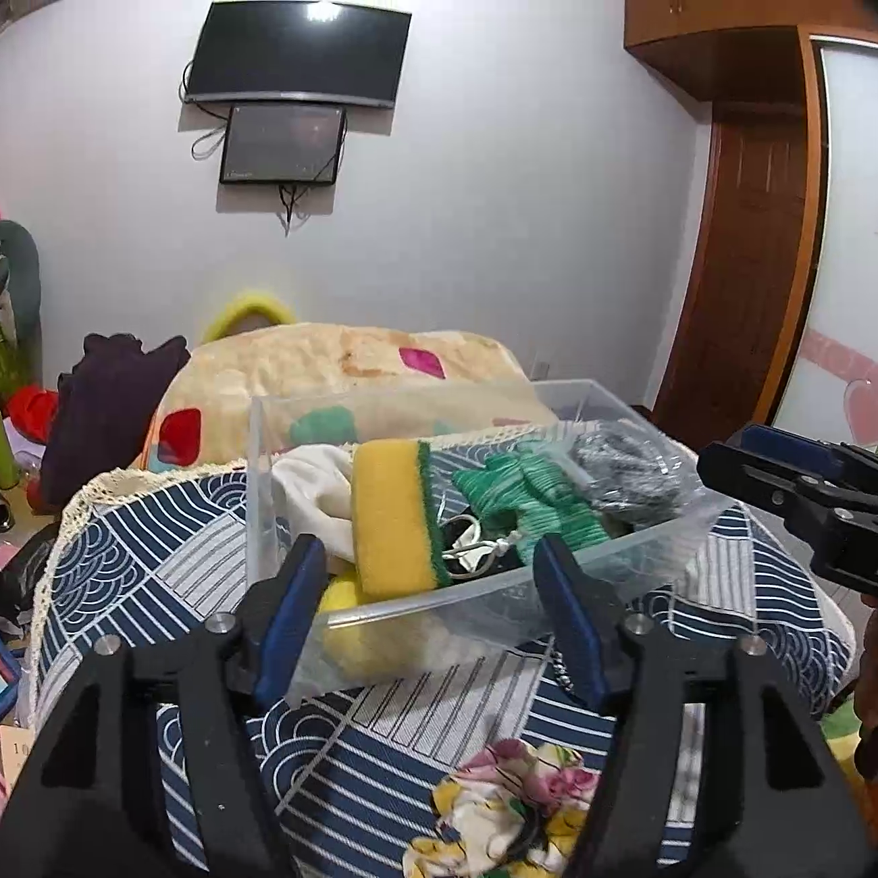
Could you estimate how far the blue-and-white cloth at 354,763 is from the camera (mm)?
Around 137 mm.
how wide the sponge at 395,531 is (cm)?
It's about 3.0 cm across.
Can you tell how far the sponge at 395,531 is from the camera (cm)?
14.5 cm from the camera.
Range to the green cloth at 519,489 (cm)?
The green cloth at 519,489 sits about 23.4 cm away.
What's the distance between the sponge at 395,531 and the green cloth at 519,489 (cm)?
About 10.9 cm apart.
